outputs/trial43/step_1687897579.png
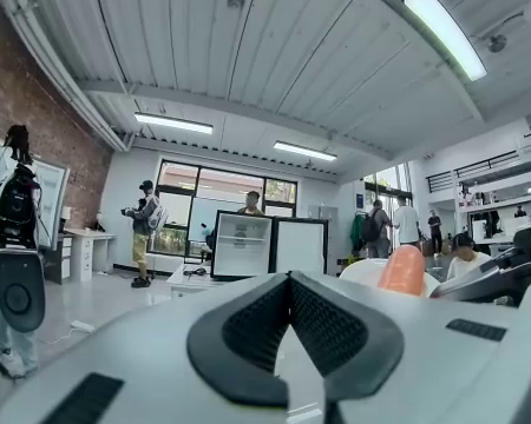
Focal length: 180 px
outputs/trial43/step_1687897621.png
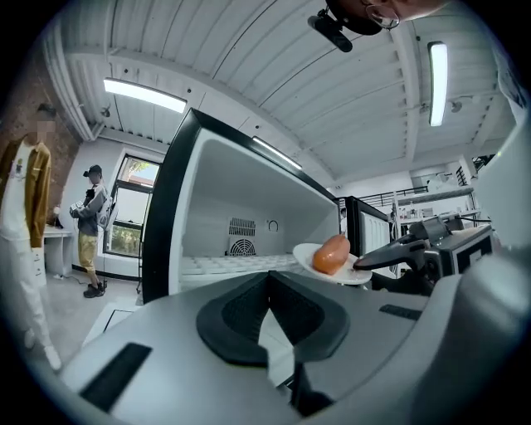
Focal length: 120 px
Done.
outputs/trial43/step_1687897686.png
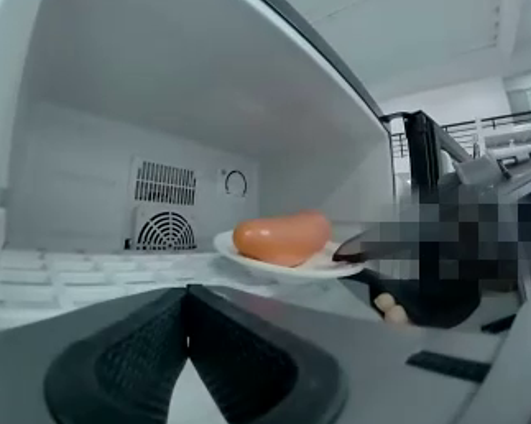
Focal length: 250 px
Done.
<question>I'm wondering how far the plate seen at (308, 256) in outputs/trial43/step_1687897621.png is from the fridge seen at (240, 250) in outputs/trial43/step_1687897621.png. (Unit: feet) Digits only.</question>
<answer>0.6</answer>
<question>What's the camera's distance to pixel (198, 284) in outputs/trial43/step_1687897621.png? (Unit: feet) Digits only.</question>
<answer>0.4</answer>
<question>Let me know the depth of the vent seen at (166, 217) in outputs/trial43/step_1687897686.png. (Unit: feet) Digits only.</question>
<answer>0.9</answer>
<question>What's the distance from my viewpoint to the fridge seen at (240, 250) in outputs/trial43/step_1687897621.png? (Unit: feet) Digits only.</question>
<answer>1.1</answer>
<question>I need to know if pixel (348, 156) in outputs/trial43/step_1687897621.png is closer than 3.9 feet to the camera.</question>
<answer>Nope.</answer>
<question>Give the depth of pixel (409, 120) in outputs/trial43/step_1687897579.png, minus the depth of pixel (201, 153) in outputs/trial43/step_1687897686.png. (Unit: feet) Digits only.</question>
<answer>5.6</answer>
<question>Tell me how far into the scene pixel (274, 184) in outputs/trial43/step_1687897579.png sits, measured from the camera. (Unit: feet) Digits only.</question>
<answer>15.1</answer>
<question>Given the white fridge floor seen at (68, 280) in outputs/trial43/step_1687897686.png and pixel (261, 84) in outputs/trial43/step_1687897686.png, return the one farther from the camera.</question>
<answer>pixel (261, 84) in outputs/trial43/step_1687897686.png</answer>
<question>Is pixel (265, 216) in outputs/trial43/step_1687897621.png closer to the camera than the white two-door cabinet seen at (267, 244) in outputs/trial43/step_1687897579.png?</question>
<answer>Yep.</answer>
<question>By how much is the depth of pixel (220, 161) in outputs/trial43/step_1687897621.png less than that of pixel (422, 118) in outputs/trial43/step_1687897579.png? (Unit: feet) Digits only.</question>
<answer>5.7</answer>
